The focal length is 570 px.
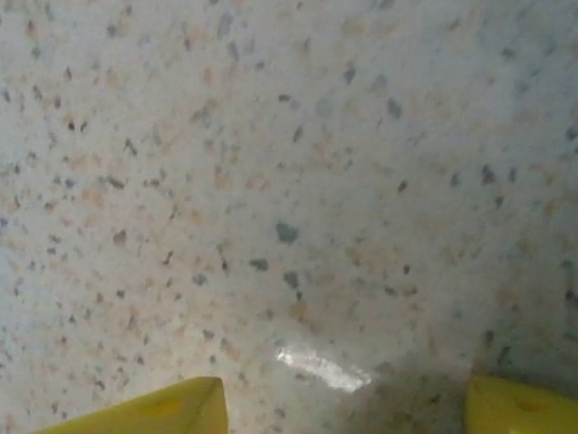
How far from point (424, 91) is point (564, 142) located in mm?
21

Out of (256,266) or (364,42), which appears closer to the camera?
(364,42)

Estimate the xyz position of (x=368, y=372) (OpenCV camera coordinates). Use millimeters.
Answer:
(14, 28, 101)

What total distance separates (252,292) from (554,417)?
0.184 feet

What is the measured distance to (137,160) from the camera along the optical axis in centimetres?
11.0

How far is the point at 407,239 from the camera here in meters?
0.090

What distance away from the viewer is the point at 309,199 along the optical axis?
96 mm

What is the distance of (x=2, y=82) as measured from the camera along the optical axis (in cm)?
12.0

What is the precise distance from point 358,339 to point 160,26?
0.065 metres

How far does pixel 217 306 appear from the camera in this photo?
11.2cm

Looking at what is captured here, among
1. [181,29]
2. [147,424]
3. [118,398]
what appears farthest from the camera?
[118,398]

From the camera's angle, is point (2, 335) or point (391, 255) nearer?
point (391, 255)

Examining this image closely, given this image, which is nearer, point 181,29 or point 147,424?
point 147,424

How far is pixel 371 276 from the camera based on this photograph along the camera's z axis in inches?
3.75

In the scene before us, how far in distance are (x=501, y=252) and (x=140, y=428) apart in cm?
5.7

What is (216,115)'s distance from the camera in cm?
9.9

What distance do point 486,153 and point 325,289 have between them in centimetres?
3.7

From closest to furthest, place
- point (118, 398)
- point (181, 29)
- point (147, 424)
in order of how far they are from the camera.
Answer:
point (147, 424) < point (181, 29) < point (118, 398)

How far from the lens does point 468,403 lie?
89 mm

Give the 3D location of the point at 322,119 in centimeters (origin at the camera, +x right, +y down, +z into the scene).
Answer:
(0.6, -1.6, 9.0)

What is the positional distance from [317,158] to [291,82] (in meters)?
0.013

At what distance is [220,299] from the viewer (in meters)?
0.111

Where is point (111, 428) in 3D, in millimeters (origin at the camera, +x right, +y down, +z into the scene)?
(-23, 27, 75)
